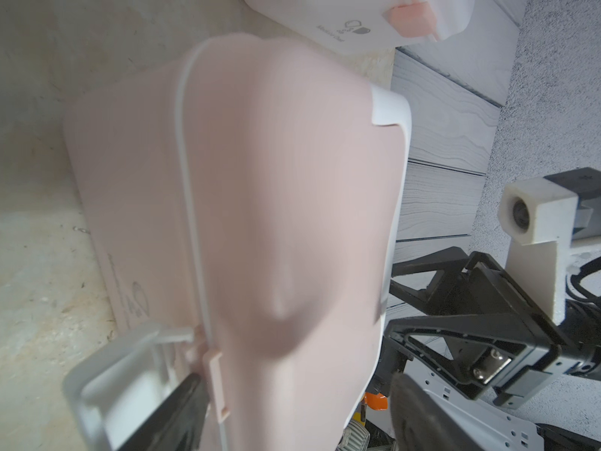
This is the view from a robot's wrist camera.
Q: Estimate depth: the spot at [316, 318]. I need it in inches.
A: 3.8
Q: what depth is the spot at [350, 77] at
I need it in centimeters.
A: 8.3
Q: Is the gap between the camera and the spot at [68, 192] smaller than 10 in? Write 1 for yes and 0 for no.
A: 1
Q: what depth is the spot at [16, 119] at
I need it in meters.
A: 0.125
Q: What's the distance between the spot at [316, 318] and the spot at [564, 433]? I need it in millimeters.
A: 503
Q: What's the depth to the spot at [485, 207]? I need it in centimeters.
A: 58.7
